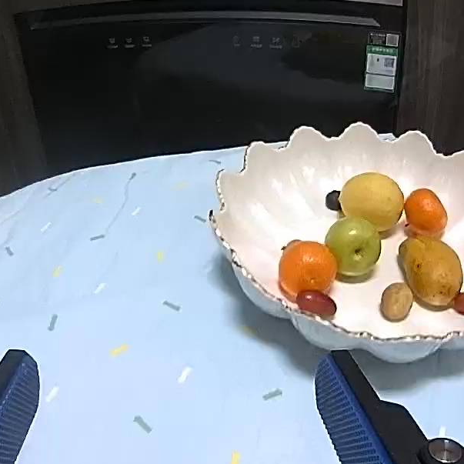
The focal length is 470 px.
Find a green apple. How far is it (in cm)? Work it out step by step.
Pixel: (351, 240)
Endpoints: (342, 217), (368, 272)
Apparent size = sqrt((368 - 342)^2 + (272 - 217)^2) = 61 px
True size ≈ 4.8 cm
Distance from the camera = focal length * true size / apparent size = 470 * 4.8 / 61 = 37.0 cm
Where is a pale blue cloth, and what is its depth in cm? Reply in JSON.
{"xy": [98, 271], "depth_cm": 42.1}
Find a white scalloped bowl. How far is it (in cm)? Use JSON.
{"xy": [274, 198], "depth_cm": 44.0}
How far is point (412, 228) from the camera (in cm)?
39.7
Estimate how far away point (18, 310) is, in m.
0.384
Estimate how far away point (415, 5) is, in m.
0.504
